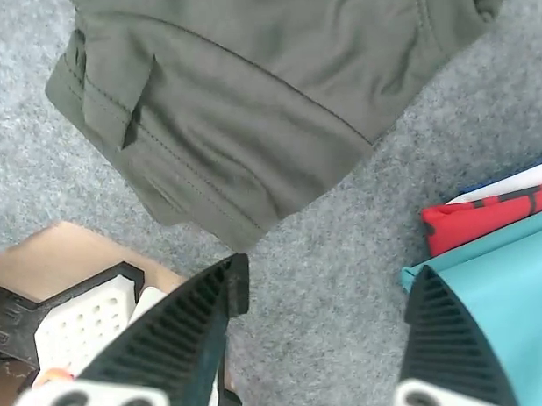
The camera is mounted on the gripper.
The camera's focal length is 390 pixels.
Can you tell how far the brown board at x=49, y=255 is from the camera? Tell me briefly.

The depth is 22.7cm.

Depth to the spot at pixel x=243, y=366, please. Tell me briefly.

It's 24.1cm away.

Give the depth of the spot at pixel x=219, y=233 relative to the camera. Tell me briefly.

21.5cm.

Depth to the spot at pixel x=355, y=334, please. Tell me briefly.

Roughly 23.4cm from the viewpoint.

From this vantage point, how far off is the spot at pixel x=343, y=378? Tell me briefly.

The camera is 24.1cm from the spot at pixel x=343, y=378.

